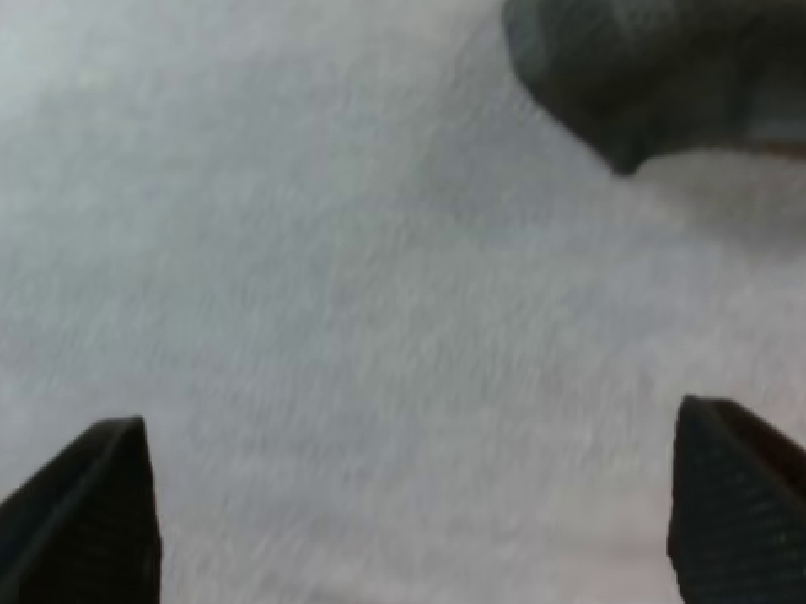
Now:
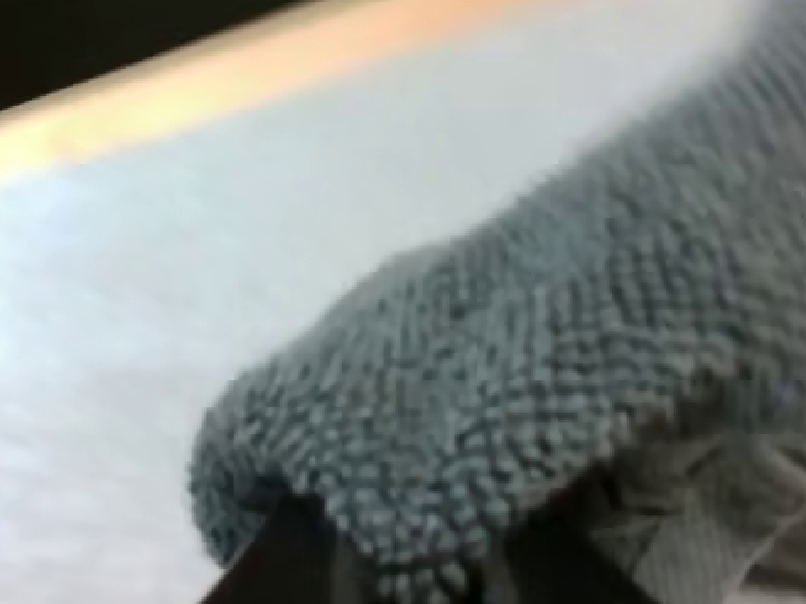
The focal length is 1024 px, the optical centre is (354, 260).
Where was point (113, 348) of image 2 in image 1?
[242, 50]
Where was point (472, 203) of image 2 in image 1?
out of view
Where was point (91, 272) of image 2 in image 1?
[224, 3]
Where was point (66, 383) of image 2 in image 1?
[196, 77]
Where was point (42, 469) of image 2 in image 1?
[172, 133]
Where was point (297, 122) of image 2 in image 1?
out of view
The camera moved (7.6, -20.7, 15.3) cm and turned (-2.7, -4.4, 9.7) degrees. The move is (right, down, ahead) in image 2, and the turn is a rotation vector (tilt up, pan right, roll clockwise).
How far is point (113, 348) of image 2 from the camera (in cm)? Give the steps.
Same point in image 1: (242, 50)
Lens distortion: small
With the camera's turn undone = (242, 50) rotated by (2.7, 4.4, -9.7) degrees = (282, 16)
Disparity in y = 16 − 348 = -332 px
Pixels from centre = 16 − 260 = -244 px
Depth = (focal length × move down − pixels from centre × move ahead) / disparity = (1024 × (-20.7) − (-244) × 15.3) / (-332) = (-21196.8 − (-3733.2)) / (-332) = -17463.6 / (-332) = 52.6 cm
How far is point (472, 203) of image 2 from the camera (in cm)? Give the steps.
Same point in image 1: out of view, so can't triangulate
Depth by eye ≈ 40.9 cm
